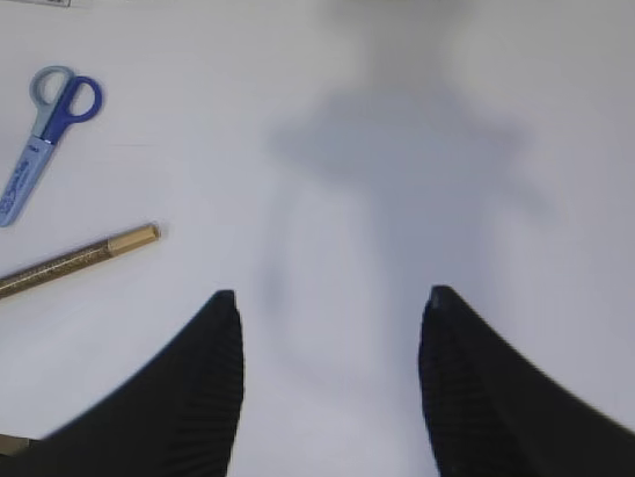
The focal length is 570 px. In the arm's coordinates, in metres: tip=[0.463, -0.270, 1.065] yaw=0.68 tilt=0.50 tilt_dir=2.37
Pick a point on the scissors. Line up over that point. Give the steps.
Scissors: pixel (55, 118)
Going straight down, the gripper lands at: (344, 246)
Offset right in the image ≈ -0.211 m
Offset up in the image ≈ 0.094 m
Image right, in the arm's axes = (cos(yaw), sin(yaw)) = (cos(0.68), sin(0.68)) = (0.778, 0.629)
Image up, in the arm's axes = (-sin(yaw), cos(yaw)) = (-0.629, 0.778)
Move = offset right × image right + offset up × image up = -0.211 × (0.778, 0.629) + 0.094 × (-0.629, 0.778) = (-0.223, -0.060) m
New position = tip + move = (0.463, -0.270) + (-0.223, -0.060) = (0.240, -0.330) m
Length of the move = √((-0.223)² + (-0.060)²) = 0.231 m
Lined up before moving (within 0.02 m)? 0.231 ≥ 0.02, so no
